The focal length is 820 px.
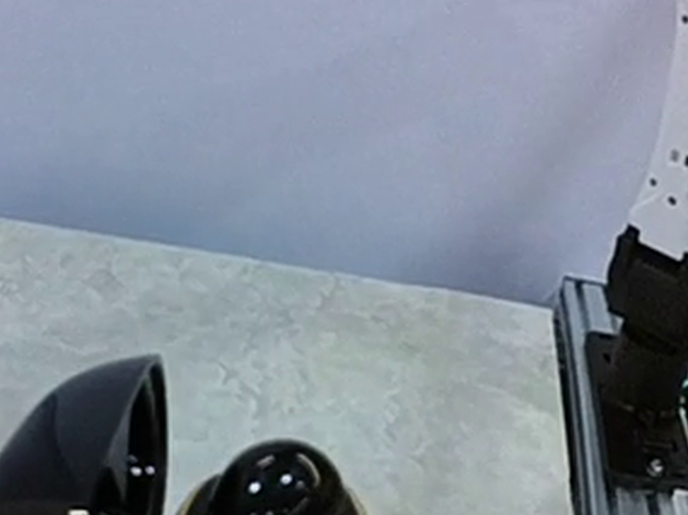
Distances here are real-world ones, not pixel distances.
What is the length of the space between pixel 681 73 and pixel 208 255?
0.471m

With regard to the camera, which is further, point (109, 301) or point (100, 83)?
point (100, 83)

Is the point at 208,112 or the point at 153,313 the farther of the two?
the point at 208,112

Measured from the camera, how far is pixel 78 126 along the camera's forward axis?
823 mm

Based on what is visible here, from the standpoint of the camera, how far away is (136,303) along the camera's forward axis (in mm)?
678

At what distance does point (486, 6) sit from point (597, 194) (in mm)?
205

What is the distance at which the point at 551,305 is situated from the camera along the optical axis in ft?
2.658

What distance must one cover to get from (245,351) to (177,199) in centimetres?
26.3

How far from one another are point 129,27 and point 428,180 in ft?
1.074

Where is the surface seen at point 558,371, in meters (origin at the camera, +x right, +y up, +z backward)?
(0.176, -0.091, -0.654)

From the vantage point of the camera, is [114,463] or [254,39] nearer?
[114,463]

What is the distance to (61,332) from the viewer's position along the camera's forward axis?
2.037 feet

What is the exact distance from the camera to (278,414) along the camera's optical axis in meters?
0.560

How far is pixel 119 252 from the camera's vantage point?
0.758 m

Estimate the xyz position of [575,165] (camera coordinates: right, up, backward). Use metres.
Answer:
(0.218, 0.086, -0.751)

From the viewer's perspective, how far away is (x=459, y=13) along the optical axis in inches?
28.08

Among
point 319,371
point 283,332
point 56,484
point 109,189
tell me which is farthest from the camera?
point 109,189

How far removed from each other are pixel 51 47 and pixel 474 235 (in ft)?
1.534

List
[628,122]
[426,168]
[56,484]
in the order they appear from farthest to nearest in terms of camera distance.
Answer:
1. [426,168]
2. [628,122]
3. [56,484]

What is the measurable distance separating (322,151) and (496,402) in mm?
311

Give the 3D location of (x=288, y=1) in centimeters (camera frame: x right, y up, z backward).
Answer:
(-4.9, 23.6, -73.5)

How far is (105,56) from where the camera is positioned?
0.785 meters

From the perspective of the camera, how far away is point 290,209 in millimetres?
816
